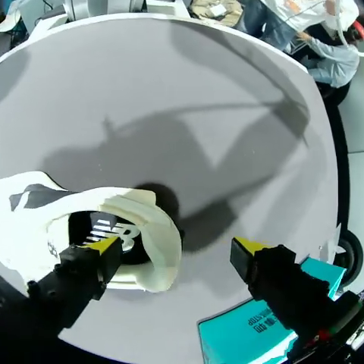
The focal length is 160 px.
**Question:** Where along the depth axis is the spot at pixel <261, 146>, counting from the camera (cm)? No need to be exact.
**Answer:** 26 cm

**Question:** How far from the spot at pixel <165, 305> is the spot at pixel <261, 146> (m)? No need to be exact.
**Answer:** 0.32 m

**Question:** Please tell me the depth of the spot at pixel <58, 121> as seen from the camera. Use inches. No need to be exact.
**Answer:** 6 in

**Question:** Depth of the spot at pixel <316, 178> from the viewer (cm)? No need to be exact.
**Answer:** 33 cm

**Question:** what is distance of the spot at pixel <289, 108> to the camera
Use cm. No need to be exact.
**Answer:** 30 cm

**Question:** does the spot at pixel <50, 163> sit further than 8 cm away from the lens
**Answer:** yes

